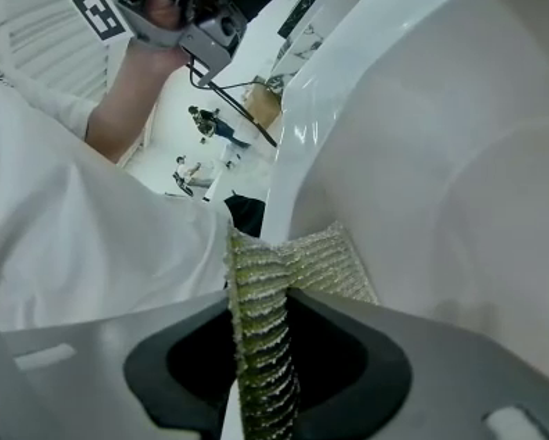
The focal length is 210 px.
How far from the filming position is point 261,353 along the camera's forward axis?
0.088 metres

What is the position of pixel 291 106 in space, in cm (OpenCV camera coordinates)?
(2.8, -17.8, 29.7)

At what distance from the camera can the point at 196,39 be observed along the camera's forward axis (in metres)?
0.150

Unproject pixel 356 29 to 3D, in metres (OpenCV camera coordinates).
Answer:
(0.120, -0.260, 0.209)

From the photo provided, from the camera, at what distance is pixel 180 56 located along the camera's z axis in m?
0.170

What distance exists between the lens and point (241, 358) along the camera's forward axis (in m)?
0.082

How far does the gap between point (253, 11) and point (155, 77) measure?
0.137 meters

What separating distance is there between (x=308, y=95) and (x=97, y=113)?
0.310 m

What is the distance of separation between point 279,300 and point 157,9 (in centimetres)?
25.3

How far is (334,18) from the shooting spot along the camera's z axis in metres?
0.433

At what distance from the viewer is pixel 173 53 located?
0.165 meters

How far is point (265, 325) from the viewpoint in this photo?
0.093 metres

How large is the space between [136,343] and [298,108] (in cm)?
31.6

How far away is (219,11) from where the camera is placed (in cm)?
12.5

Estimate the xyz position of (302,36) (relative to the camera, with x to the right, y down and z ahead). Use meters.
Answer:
(0.094, -0.569, 0.502)

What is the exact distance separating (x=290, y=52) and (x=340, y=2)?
0.225m

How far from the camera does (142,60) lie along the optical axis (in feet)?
0.543

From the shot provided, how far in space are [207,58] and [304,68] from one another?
197 mm
